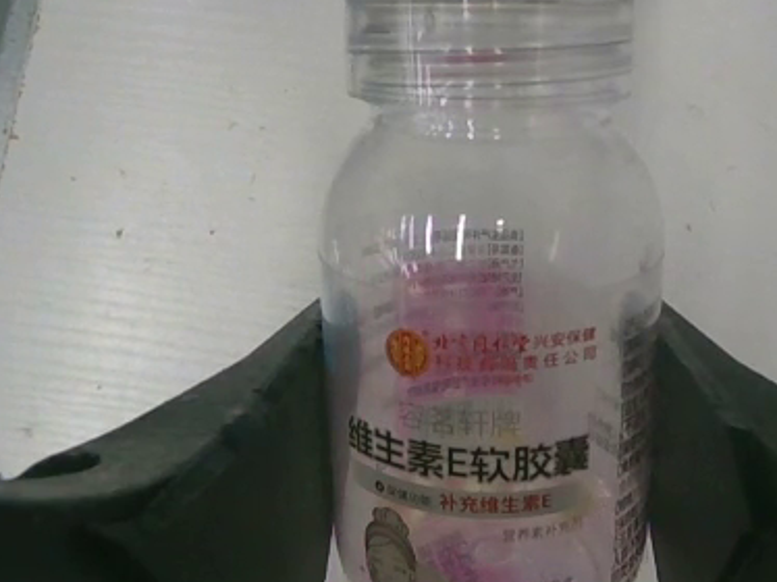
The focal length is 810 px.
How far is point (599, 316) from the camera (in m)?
0.103
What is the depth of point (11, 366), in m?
0.249
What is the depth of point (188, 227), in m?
0.261
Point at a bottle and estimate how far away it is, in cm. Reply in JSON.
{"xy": [491, 246], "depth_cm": 9.8}
